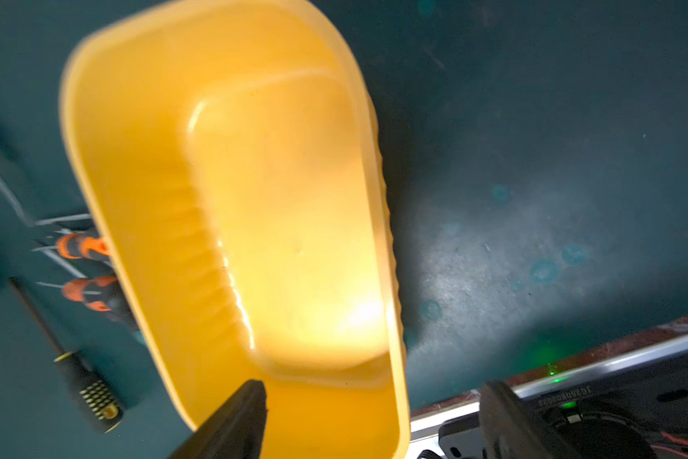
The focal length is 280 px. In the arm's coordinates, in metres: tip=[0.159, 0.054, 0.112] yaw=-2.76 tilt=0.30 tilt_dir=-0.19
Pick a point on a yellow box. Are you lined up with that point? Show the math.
Yellow box: pixel (220, 127)
Spot straight below the gripper: (394, 327)
Error right in the image ≈ -0.136 m
Error up in the image ≈ 0.091 m
Image right, in the arm's axes = (cos(yaw), sin(yaw)) = (cos(-2.76), sin(-2.76)) = (-0.928, -0.372)
Image up, in the arm's axes = (-sin(yaw), cos(yaw)) = (0.372, -0.928)
Move = error right × image right + error up × image up = -0.136 × (-0.928, -0.372) + 0.091 × (0.372, -0.928) = (0.160, -0.034) m
New position = tip + move = (0.159, 0.054) + (0.160, -0.034) = (0.319, 0.020) m
Length of the move = √(0.160² + (-0.034)²) = 0.164 m
Lined up (within 0.02 m)? 0.164 ≥ 0.02, so no
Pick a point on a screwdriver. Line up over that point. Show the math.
Screwdriver: pixel (92, 395)
Spot straight below the gripper: (394, 327)
Error right in the image ≈ -0.352 m
Error up in the image ≈ -0.178 m
Image right, in the arm's axes = (cos(yaw), sin(yaw)) = (cos(-2.76), sin(-2.76)) = (-0.928, -0.372)
Image up, in the arm's axes = (-sin(yaw), cos(yaw)) = (0.372, -0.928)
Move = error right × image right + error up × image up = -0.352 × (-0.928, -0.372) + (-0.178) × (0.372, -0.928) = (0.260, 0.296) m
New position = tip + move = (0.159, 0.054) + (0.260, 0.296) = (0.419, 0.350) m
Length of the move = √(0.260² + 0.296²) = 0.394 m
Lined up to begin with (within 0.02 m)? 0.394 ≥ 0.02, so no
